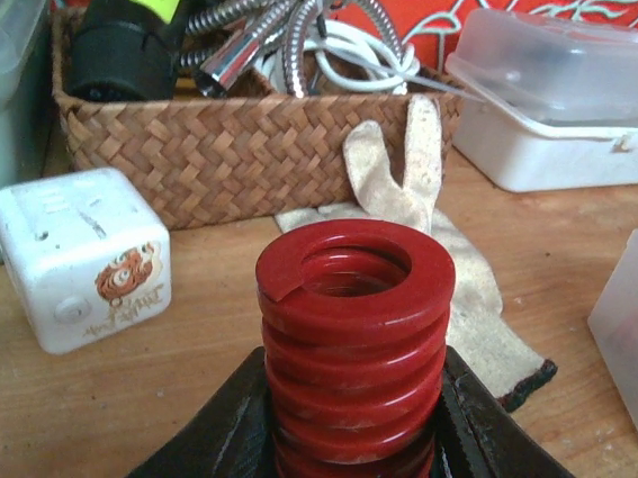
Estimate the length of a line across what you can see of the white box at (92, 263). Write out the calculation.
Real size ≈ 7.6 cm
Opposite edges: (57, 176), (119, 330)
Size in the image = √((119 − 57)² + (330 − 176)²) = 166 px
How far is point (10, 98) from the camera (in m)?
0.177
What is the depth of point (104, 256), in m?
0.177
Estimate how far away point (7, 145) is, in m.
0.186
